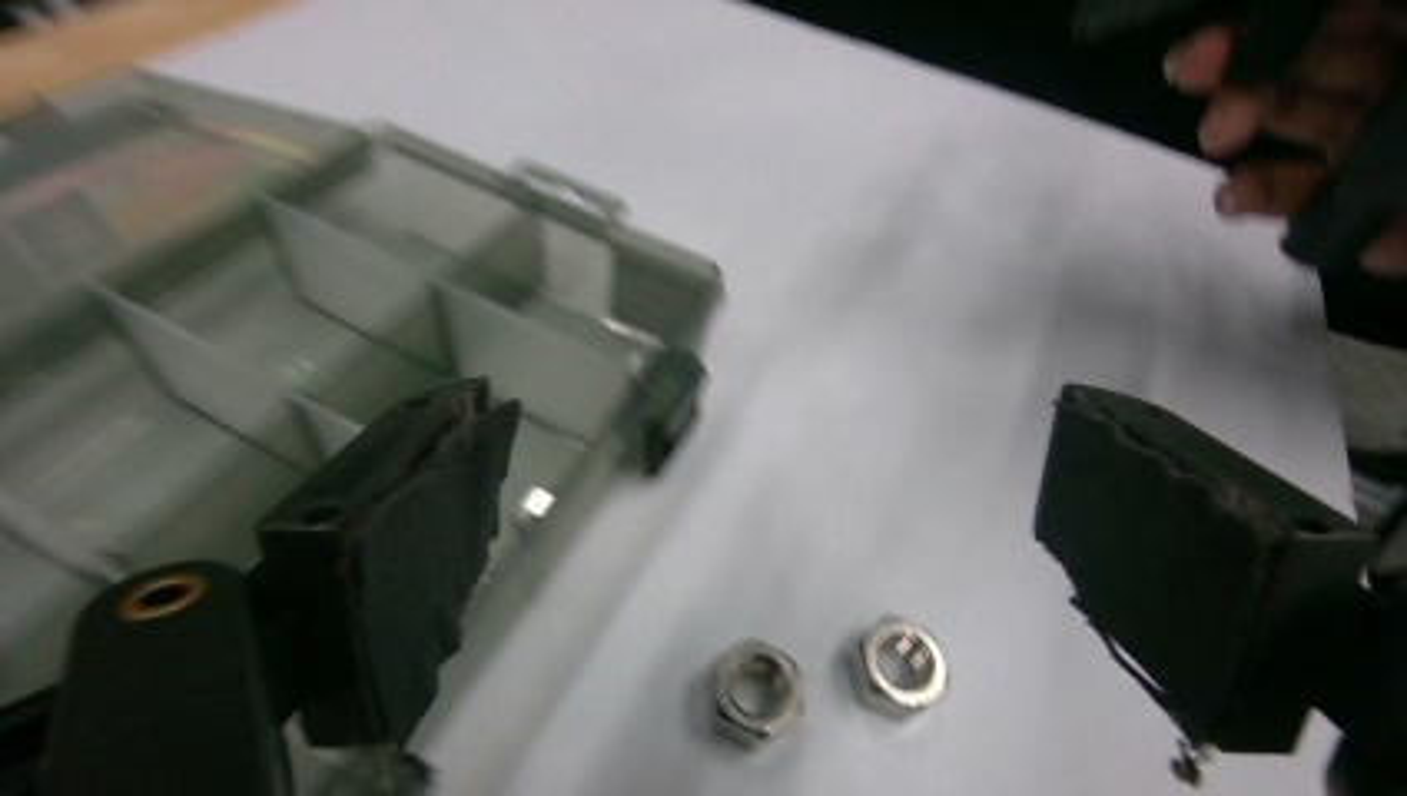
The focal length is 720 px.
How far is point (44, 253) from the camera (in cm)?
22.9
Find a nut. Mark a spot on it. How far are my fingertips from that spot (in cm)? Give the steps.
Where the fingertips would meet: at (765, 446), depth ≈ 11.4 cm
Nut: at (758, 698), depth ≈ 17.3 cm
Ahead = object depth - fingertip depth = 17.3 - 11.4 = 5.9 cm
Right of the fingertips ≈ 0.3 cm
Down from the fingertips ≈ 6.5 cm
Distance = √(ahead² + right² + down²) = √(5.9² + 0.3² + 6.5²) = 8.8 cm
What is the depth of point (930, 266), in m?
0.289
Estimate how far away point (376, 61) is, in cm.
33.2
